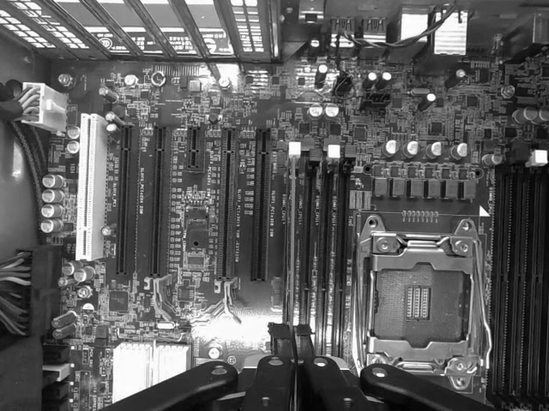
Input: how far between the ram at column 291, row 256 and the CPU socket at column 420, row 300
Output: 81 millimetres.
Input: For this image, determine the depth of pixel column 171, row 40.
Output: 185 millimetres.
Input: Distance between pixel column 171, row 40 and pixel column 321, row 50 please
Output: 86 millimetres.
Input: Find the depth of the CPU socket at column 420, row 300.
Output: 200 millimetres.
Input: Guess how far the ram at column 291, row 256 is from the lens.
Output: 201 millimetres.
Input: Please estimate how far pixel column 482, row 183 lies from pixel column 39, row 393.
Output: 282 millimetres.
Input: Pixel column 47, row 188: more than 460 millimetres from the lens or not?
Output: No.
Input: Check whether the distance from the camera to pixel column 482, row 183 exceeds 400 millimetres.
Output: No.
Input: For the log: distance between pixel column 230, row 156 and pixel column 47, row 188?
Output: 116 millimetres.
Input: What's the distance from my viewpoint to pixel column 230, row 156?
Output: 199 millimetres.
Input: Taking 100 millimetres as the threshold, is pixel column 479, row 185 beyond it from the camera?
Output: Yes.
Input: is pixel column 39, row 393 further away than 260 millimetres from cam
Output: No.
